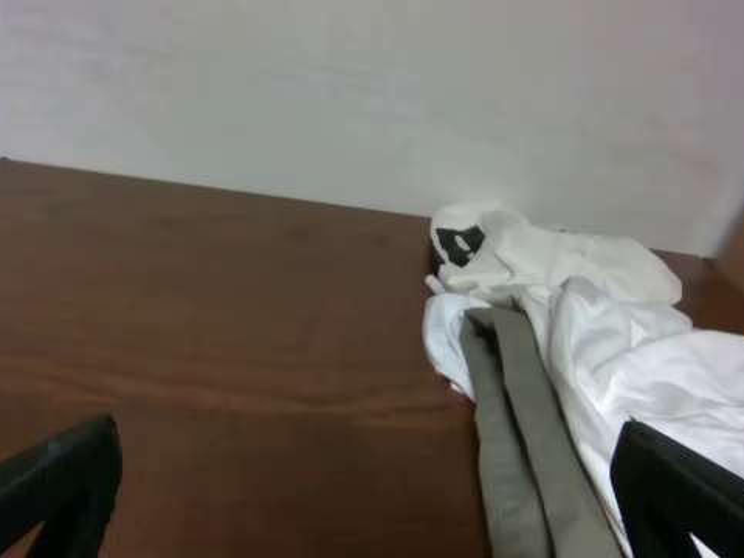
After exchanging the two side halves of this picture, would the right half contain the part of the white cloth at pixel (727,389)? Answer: No
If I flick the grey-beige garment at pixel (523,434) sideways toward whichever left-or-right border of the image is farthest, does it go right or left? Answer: Left
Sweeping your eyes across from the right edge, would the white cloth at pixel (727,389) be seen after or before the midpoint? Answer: Before
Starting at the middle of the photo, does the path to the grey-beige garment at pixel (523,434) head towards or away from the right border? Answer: Towards
